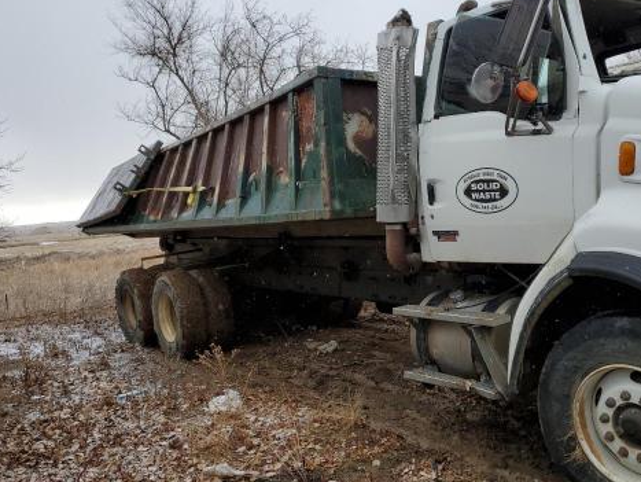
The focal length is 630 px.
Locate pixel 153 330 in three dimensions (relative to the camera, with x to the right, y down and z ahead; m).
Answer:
(-2.07, 1.10, 8.08)

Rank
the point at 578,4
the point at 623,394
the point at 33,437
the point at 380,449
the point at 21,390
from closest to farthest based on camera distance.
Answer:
the point at 623,394
the point at 578,4
the point at 380,449
the point at 33,437
the point at 21,390

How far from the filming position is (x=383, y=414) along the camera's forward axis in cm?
468

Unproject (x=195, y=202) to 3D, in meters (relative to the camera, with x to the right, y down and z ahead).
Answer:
(-1.31, -0.41, 6.79)

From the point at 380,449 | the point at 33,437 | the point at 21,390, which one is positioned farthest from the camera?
the point at 21,390

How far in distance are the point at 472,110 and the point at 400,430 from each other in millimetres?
2166

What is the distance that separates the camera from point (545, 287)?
117 inches

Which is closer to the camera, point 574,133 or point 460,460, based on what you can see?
point 574,133

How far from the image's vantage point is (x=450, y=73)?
3.60m

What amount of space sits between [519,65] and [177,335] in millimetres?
5151

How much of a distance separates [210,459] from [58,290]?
12.2m

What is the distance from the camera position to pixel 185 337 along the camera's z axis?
6.82 meters

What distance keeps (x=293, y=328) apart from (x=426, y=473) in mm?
4620

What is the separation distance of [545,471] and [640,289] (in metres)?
1.44

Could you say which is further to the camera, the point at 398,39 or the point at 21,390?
the point at 21,390

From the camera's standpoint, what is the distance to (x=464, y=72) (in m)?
3.53

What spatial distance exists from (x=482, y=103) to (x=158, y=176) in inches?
219

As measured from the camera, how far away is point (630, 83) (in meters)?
2.89

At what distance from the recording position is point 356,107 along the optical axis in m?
4.66

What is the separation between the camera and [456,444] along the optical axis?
13.0 ft

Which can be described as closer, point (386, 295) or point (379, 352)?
point (386, 295)

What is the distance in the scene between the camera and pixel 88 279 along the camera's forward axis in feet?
54.6

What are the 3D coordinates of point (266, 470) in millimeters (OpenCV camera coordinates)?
(-312, 1354, 3832)
